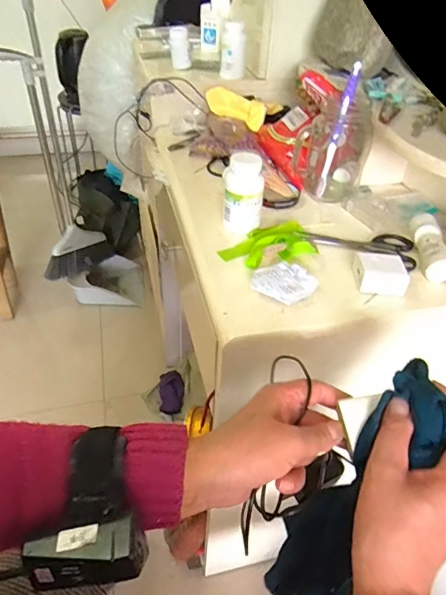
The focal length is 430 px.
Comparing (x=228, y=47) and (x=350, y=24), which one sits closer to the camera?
(x=350, y=24)

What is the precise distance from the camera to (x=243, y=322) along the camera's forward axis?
45.3 cm

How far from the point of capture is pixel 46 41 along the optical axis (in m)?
2.181

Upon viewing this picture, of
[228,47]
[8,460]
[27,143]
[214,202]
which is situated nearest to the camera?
[8,460]

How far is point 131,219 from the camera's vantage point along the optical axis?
5.577 feet

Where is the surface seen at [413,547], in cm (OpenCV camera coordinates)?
(11.9, 15.6, 26.8)

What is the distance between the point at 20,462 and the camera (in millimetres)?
273

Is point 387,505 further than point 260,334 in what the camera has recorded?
No

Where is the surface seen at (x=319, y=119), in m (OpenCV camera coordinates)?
(0.138, -0.256, 0.618)

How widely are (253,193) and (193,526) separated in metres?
0.708

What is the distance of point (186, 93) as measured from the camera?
847 millimetres

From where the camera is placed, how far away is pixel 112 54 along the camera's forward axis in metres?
1.190

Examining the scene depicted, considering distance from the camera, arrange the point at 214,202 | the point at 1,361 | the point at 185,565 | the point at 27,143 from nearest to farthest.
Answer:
the point at 214,202 < the point at 185,565 < the point at 1,361 < the point at 27,143

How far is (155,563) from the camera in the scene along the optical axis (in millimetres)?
951

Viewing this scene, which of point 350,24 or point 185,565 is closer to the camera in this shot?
point 350,24

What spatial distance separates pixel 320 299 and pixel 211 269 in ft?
0.448

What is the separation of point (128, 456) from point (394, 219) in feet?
1.637

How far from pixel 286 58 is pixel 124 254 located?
1.137 metres

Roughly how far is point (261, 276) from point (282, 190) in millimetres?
216

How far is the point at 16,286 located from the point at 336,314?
141.0 centimetres

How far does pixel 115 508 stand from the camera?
0.881 feet

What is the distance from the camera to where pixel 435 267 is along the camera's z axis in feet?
1.673

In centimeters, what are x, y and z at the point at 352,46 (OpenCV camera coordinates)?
(20.6, -39.8, 67.9)
